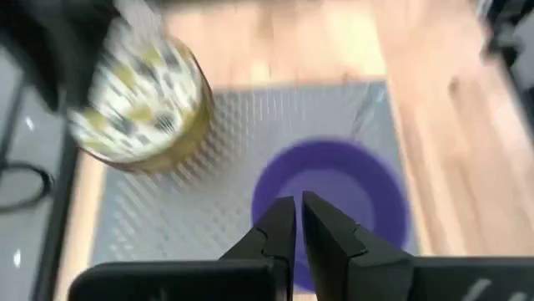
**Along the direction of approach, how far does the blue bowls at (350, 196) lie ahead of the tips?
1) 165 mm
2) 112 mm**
2)

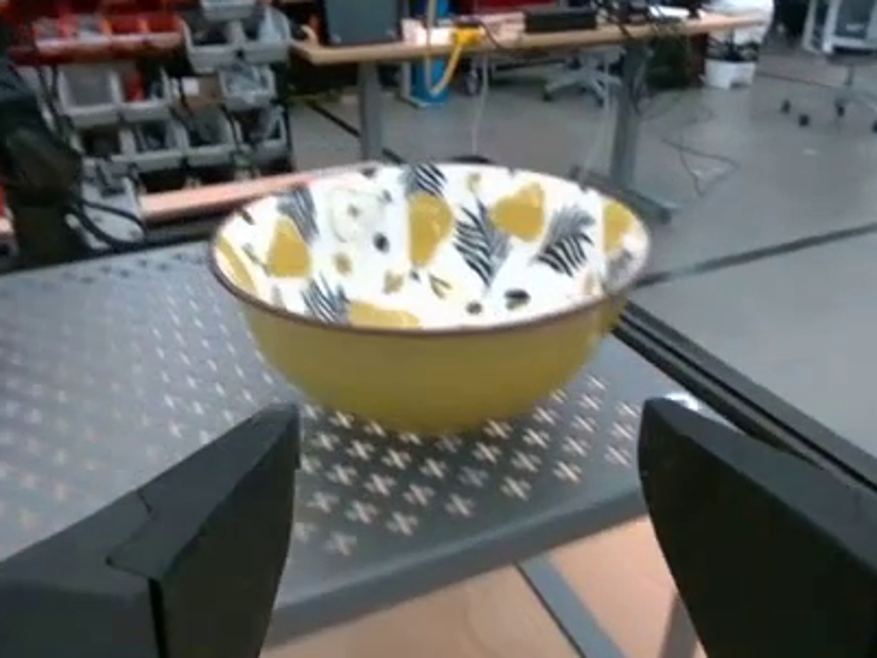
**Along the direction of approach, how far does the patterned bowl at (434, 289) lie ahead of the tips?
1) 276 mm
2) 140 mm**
2)

